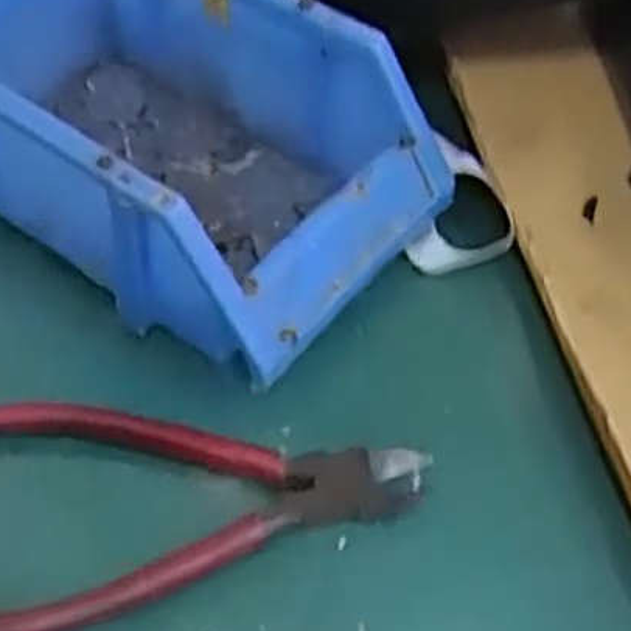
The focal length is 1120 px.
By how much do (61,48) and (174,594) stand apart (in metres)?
0.24

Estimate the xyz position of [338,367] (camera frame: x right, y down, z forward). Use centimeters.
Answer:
(0.8, 1.8, 39.7)

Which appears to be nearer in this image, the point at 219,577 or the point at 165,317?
the point at 219,577

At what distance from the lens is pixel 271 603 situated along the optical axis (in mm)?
339

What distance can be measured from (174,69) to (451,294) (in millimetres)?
153

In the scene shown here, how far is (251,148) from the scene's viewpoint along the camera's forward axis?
0.45 m

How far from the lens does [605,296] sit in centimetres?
40.7

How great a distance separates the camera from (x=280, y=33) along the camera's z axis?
413 mm

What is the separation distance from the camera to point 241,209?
1.421ft

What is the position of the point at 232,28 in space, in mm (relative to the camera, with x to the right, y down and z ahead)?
(-33, -113, 432)

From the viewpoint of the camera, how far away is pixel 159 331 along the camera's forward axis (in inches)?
15.69

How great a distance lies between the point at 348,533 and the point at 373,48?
0.16m

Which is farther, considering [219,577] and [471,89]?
[471,89]

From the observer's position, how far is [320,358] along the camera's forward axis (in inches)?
15.61

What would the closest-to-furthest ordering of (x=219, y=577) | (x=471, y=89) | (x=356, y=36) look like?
(x=219, y=577) < (x=356, y=36) < (x=471, y=89)

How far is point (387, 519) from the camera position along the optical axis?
360 millimetres

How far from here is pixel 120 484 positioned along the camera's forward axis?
36.5cm

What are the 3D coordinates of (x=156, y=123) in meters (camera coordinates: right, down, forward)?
(-0.066, -0.080, 0.461)

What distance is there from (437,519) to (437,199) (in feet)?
0.39

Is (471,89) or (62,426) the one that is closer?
(62,426)

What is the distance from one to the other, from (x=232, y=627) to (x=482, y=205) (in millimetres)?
185

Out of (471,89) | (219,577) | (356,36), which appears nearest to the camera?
(219,577)

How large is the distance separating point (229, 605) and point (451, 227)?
0.544 ft
